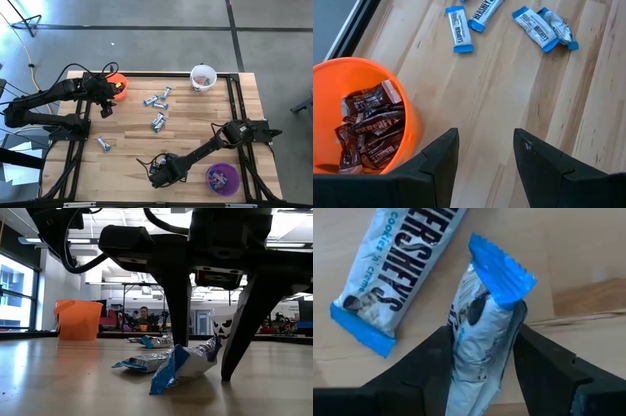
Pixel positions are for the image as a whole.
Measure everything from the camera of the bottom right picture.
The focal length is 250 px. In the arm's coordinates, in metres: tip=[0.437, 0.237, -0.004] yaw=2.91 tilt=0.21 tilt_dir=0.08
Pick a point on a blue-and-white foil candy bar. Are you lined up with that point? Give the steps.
Blue-and-white foil candy bar: at (482, 321)
Spot straight below the gripper: (486, 335)
Offset right in the picture: about 0.000 m
Offset up in the picture: about 0.017 m
Picture right, in the arm's axes = (cos(yaw), sin(yaw)) = (cos(2.91), sin(2.91)) = (-0.973, 0.230)
Picture up, in the arm's axes = (-sin(yaw), cos(yaw)) = (-0.230, -0.973)
Move = offset right * picture right + offset up * picture up = 0.000 * (-0.973, 0.230) + 0.017 * (-0.230, -0.973) = (-0.004, -0.017) m
Goal = tip + move = (0.437, 0.237) + (-0.004, -0.017) = (0.433, 0.220) m
Length of the move = sqrt((-0.004)^2 + (-0.017)^2) = 0.017 m
Lined up (within 0.02 m)? 0.017 < 0.02, so yes
